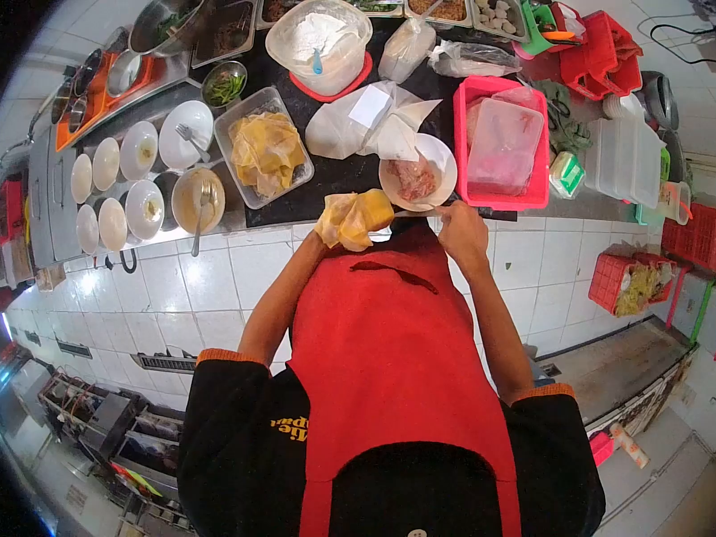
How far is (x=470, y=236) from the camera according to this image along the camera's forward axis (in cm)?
42.6

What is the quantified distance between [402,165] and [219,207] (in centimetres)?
43.9

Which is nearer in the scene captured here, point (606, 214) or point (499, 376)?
point (499, 376)

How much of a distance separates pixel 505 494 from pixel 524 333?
198.7 cm

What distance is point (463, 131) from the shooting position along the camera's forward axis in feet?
1.58

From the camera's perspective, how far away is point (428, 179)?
568mm

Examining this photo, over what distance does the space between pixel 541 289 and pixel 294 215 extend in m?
1.84

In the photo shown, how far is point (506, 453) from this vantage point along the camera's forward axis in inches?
7.39

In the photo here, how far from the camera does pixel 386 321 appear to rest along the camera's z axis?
34.6cm

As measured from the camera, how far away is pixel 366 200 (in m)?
0.58

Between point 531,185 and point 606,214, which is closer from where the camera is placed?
point 531,185

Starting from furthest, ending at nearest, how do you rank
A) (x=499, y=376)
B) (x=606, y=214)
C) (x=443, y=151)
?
(x=606, y=214), (x=443, y=151), (x=499, y=376)

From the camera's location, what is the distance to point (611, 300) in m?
1.44

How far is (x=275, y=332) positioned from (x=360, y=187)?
36.3cm

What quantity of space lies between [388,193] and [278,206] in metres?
0.26

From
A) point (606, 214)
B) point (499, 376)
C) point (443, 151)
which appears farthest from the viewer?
point (606, 214)

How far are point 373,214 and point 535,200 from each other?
15.33 inches

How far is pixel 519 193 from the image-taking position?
1.953 ft

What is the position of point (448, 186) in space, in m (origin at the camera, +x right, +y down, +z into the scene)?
(0.198, -0.185, 0.572)

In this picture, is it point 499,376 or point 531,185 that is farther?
point 531,185

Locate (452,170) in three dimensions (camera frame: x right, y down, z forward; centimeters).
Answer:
(20.7, -22.0, 56.3)

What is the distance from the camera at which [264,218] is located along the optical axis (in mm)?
629

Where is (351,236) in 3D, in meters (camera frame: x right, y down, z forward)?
(-0.013, -0.066, 0.566)
